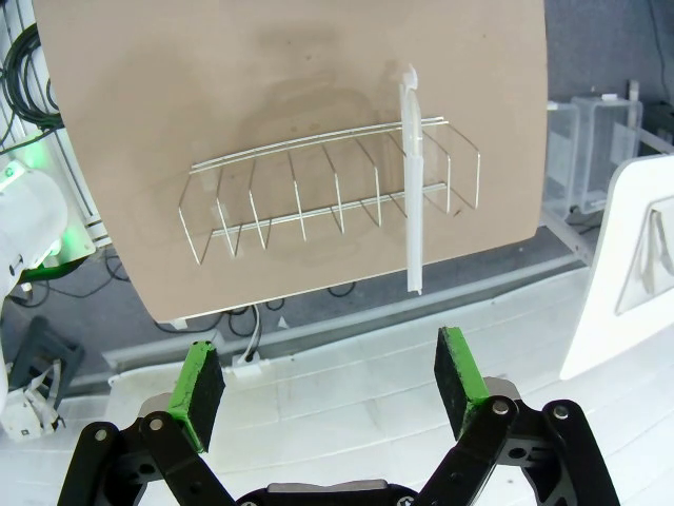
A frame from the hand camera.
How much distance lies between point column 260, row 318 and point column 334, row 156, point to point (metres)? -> It's about 1.413 m.
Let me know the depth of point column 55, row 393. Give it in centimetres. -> I'd say 136.4 cm.
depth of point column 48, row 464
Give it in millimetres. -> Approximately 1408 mm.
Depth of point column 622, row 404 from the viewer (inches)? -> 48.2 in from the camera.
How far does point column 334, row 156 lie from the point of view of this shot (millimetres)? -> It's about 430 mm away.
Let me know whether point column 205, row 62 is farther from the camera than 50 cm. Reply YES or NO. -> NO
